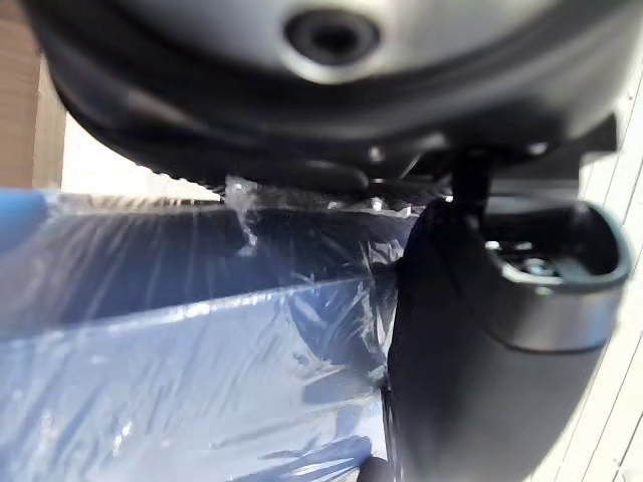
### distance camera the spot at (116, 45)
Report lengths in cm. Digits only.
4.2

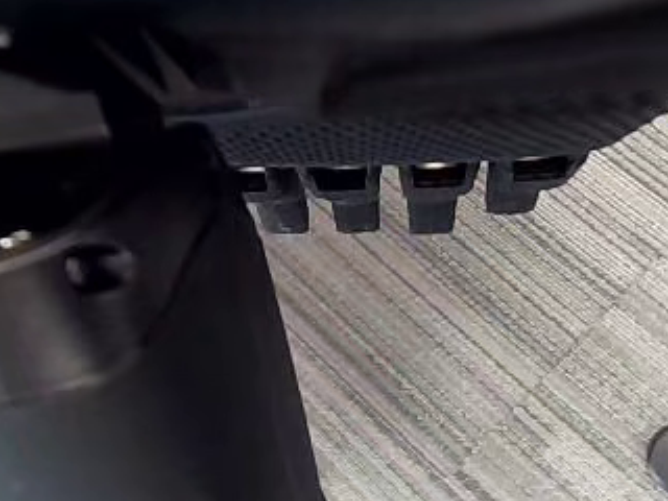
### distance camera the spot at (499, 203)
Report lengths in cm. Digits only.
11.7

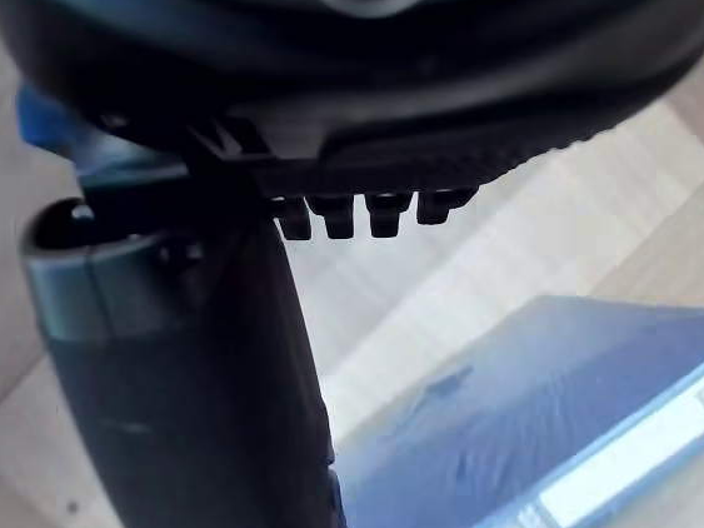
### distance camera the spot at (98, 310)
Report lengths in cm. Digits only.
4.5

